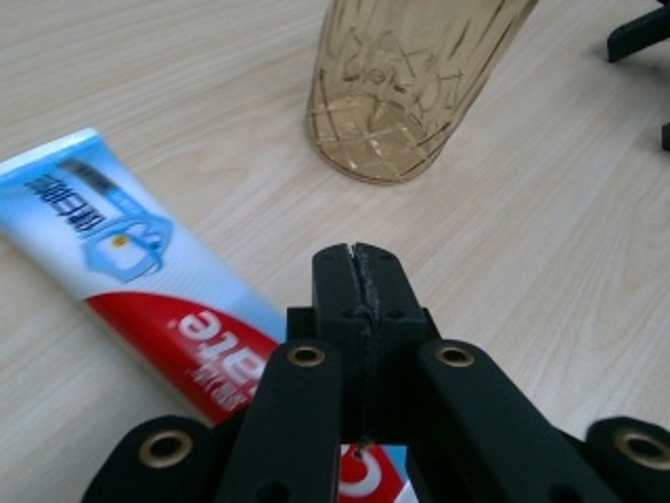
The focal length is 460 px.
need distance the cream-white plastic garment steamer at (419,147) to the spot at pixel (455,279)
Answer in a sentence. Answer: I don't see any cream-white plastic garment steamer in this image.
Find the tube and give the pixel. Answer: (128,260)
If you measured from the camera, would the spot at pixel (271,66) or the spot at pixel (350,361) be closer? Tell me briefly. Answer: The spot at pixel (350,361), it seems.
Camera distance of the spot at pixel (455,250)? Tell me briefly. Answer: Maybe 22 cm.
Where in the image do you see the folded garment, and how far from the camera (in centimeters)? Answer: This image doesn't seem to have a folded garment in it.
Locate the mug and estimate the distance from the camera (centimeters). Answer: (392,95), 19 cm
